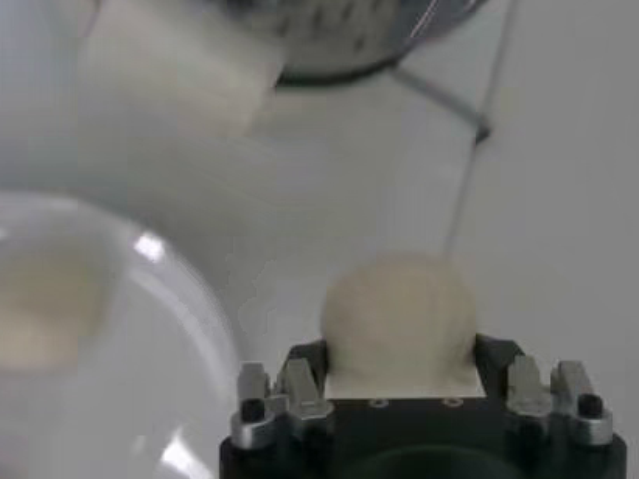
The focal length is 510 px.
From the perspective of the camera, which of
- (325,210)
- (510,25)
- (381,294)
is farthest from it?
(510,25)

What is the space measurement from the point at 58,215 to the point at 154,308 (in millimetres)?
96

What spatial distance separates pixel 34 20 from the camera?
0.399 m

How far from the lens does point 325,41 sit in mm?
339

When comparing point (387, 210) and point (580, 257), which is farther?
point (580, 257)

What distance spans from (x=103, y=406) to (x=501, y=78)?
0.516m

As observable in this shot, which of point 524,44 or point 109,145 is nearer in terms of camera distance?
point 109,145

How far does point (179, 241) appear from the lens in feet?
1.435

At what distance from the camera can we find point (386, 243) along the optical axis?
1.689 ft

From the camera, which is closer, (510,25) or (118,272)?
(118,272)

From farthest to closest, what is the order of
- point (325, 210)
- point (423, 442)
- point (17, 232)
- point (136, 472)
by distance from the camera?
point (325, 210)
point (136, 472)
point (17, 232)
point (423, 442)

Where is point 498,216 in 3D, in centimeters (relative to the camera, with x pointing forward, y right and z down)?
(57.1, 20.6, -2.6)

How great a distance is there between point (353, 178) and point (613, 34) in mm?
448

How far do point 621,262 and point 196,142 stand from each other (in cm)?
55.9

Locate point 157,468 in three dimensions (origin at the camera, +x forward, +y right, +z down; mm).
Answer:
(420, -125, 180)

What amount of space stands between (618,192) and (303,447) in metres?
0.658

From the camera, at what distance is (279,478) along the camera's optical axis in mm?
138

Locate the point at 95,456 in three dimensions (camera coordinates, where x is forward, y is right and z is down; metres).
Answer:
(0.408, -0.167, 0.163)

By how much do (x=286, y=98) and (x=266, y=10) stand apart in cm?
15.0

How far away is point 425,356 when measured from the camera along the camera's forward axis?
21.6 cm

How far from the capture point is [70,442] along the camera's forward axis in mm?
402

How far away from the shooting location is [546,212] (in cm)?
60.1

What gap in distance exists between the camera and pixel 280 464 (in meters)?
0.143
